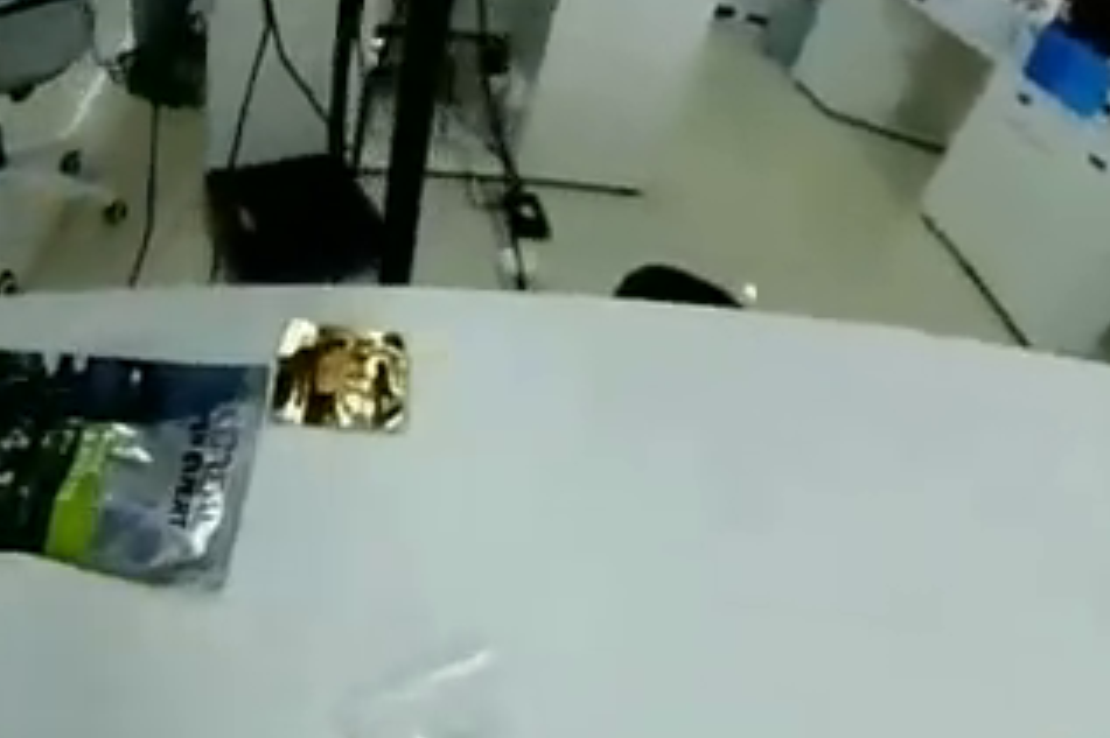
> What's the grasp width for the small gold foil packet?
Looks like 0.062 m.
> Find the depth of the small gold foil packet.
Roughly 0.333 m.
